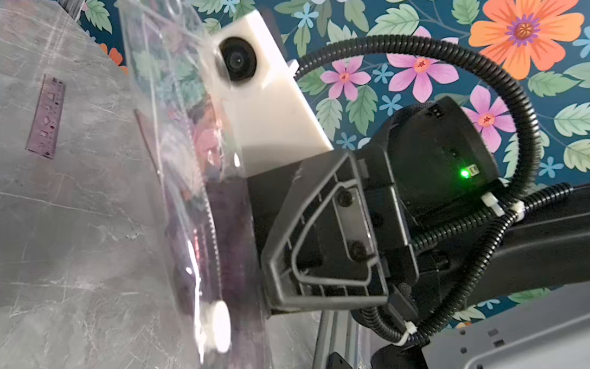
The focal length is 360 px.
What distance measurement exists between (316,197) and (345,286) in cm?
3.6

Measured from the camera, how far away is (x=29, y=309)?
10.77 inches

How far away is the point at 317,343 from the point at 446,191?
395 millimetres

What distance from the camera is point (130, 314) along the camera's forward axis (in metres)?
0.348

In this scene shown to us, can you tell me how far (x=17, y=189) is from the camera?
32.9 cm

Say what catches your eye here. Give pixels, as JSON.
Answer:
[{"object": "white snap", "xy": [219, 333]}]

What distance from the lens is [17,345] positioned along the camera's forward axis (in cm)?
25.2

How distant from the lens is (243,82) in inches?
6.78

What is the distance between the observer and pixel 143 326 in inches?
13.87

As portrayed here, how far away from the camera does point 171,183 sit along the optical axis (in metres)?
0.097

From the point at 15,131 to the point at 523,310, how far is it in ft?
1.803

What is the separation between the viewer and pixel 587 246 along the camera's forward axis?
264 mm

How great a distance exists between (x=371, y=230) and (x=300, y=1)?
0.532 m

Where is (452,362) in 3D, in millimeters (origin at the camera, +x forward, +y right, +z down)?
(383, 141, 157)

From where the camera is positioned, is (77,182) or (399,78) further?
(399,78)

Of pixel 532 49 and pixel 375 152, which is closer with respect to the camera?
pixel 375 152

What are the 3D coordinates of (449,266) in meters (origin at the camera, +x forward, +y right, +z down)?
(0.257, 0.093, 0.049)

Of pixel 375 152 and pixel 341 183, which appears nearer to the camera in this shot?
pixel 341 183
